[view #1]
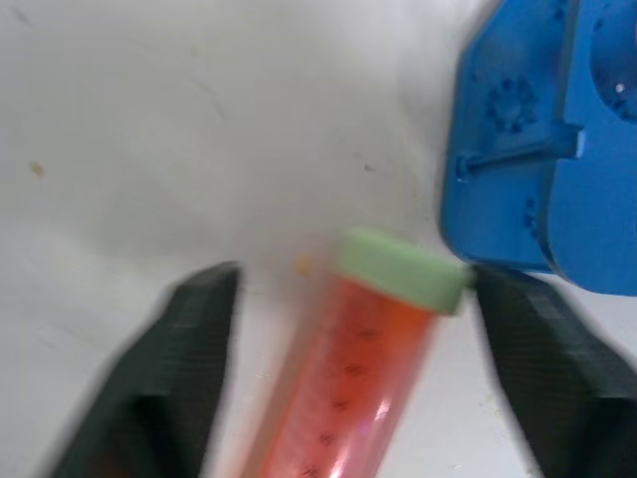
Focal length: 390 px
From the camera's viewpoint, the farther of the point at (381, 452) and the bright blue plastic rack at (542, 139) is the point at (381, 452).
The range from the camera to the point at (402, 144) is 5 inches.
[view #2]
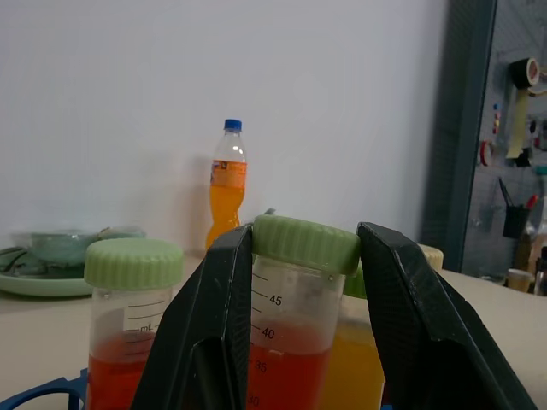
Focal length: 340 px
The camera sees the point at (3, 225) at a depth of 18 inches.
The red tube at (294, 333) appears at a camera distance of 4 inches.
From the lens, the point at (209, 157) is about 26 inches away.
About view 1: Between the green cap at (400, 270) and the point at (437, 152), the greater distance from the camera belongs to the point at (437, 152).
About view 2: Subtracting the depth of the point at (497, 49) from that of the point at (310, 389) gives -41 inches.
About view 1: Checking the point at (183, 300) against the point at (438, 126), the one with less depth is the point at (183, 300).
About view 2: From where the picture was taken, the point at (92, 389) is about 5 inches away.
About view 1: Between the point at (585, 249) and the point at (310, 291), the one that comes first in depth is the point at (585, 249).
